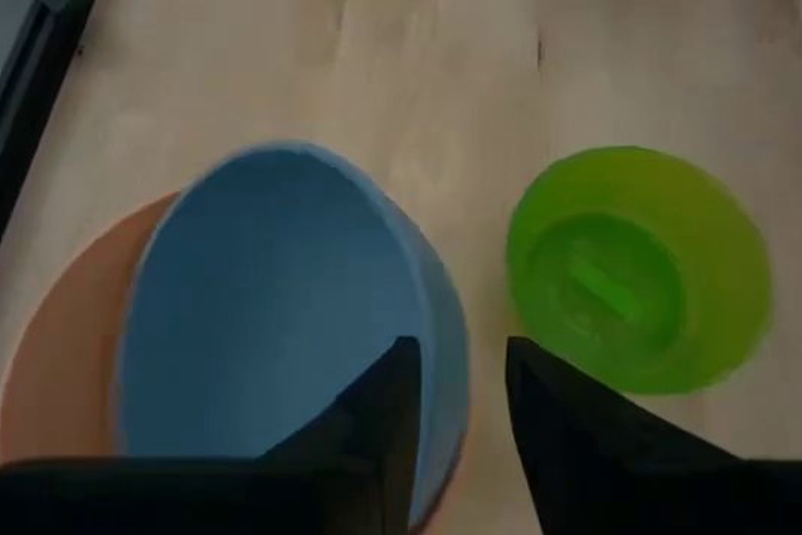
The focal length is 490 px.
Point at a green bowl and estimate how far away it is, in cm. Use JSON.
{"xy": [636, 259], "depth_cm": 27.3}
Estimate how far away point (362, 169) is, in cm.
30.3
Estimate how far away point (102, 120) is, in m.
0.317
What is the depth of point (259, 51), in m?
0.338
